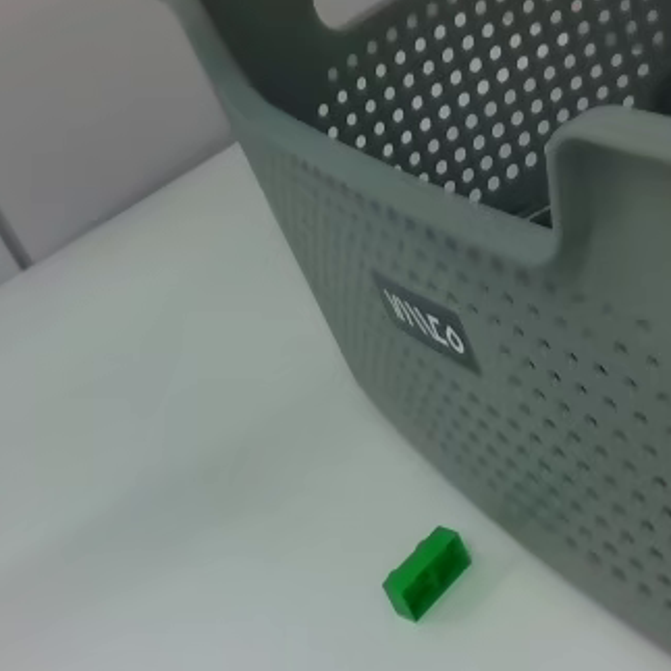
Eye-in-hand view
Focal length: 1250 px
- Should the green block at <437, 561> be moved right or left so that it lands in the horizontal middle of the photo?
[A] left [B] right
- A
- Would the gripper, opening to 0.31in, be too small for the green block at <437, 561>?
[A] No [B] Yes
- B
